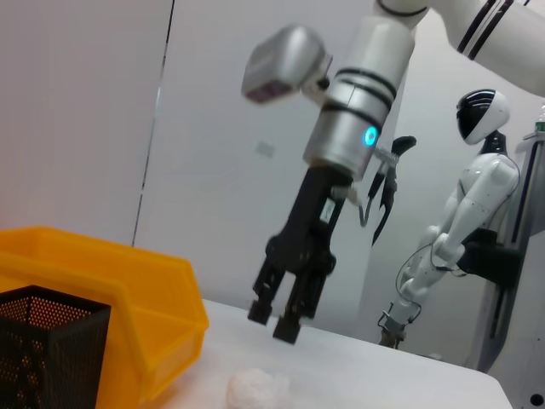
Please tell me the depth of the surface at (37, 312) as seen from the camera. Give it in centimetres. 41.1 centimetres
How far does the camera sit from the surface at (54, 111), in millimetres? 876 millimetres
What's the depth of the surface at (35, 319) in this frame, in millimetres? 412 millimetres
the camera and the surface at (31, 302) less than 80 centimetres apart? yes
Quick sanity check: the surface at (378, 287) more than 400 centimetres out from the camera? no
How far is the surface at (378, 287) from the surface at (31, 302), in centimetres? 229.2 centimetres
